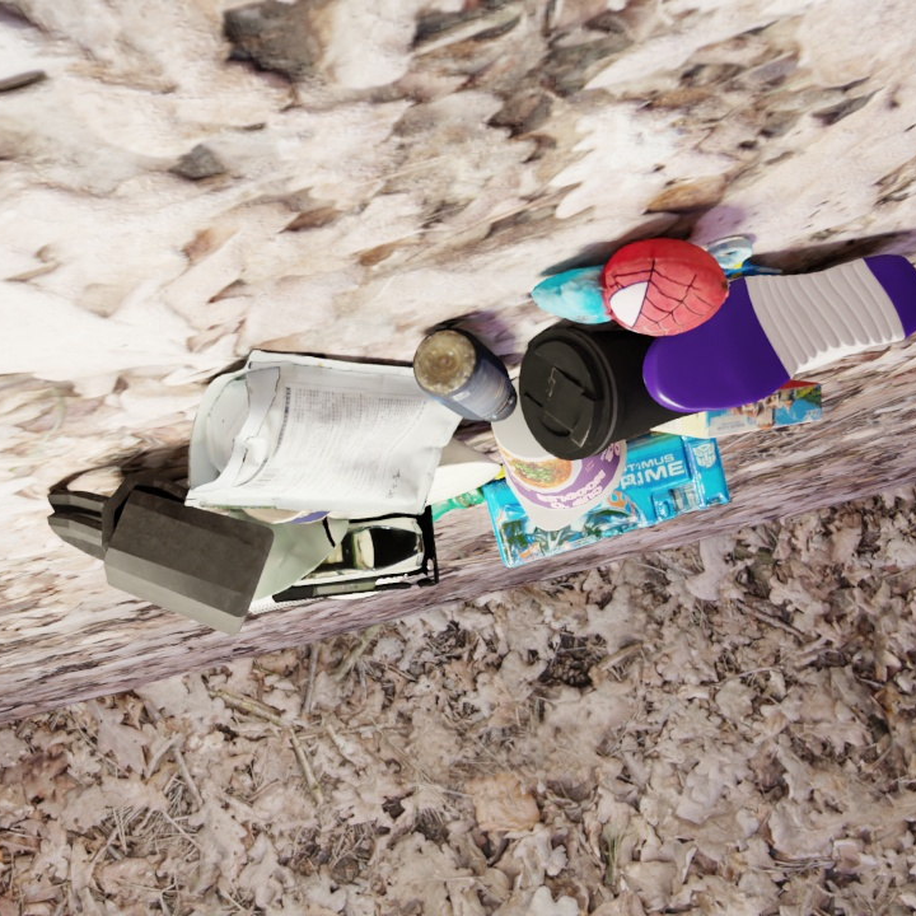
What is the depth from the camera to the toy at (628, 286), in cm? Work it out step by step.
Opposite edges: (538, 282), (715, 314)
Physical size parallel to the image plane ≈ 12.2 cm
Apparent size = √((715 - 538)² + (314 - 282)²) = 180 px
Focal length ≈ 1170 px
Distance = focal length · physical size / apparent size = 1170 · 12.2 / 180 = 79.3 cm
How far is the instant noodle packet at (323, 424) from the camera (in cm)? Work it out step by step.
Opposite edges: (194, 421), (451, 440)
Physical size parallel to the image plane ≈ 20.5 cm
Apparent size = √((451 - 194)² + (440 - 421)²) = 258 px
Distance = focal length · physical size / apparent size = 1170 · 20.5 / 258 = 93.0 cm
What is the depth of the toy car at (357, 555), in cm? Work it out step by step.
Opposite edges: (270, 596), (438, 573)
Physical size parallel to the image plane ≈ 18.0 cm
Apparent size = √((438 - 270)² + (596 - 573)²) = 170 px
Distance = focal length · physical size / apparent size = 1170 · 18.0 / 170 = 123.9 cm
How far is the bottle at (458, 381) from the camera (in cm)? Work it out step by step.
Opposite edges: (423, 339), (507, 417)
Physical size parallel to the image plane ≈ 9.0 cm
Apparent size = √((507 - 423)² + (417 - 339)²) = 115 px
Distance = focal length · physical size / apparent size = 1170 · 9.0 / 115 = 91.6 cm
